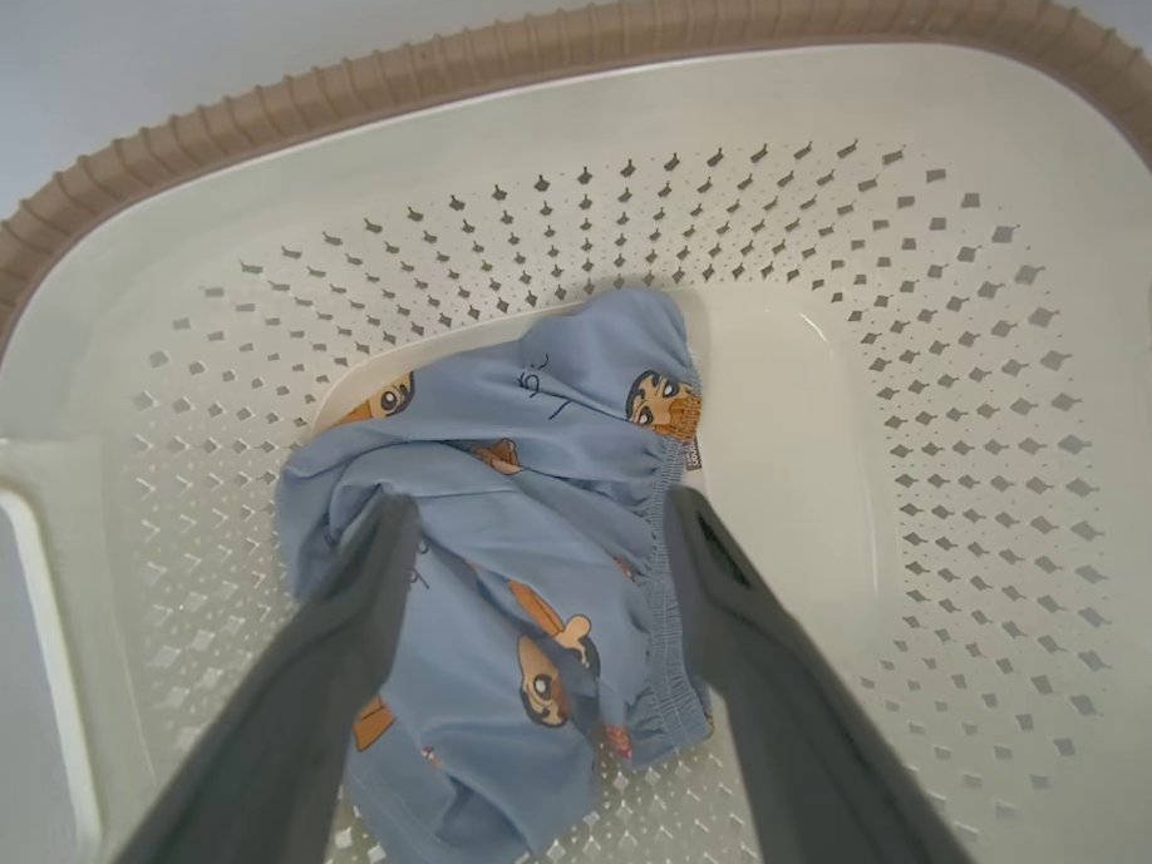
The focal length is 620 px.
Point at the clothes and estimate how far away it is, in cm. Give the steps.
Pixel: (538, 426)
Edge pixels: (457, 355), (590, 811)
Size in the image = √((590 − 457)² + (811 − 355)²) = 475 px
Physical size ≈ 16.8 cm
Depth = focal length × physical size ÷ size in the image = 620 × 16.8 ÷ 475 = 21.9 cm
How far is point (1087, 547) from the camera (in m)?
0.16
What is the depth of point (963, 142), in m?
0.14
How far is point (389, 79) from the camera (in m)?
0.12
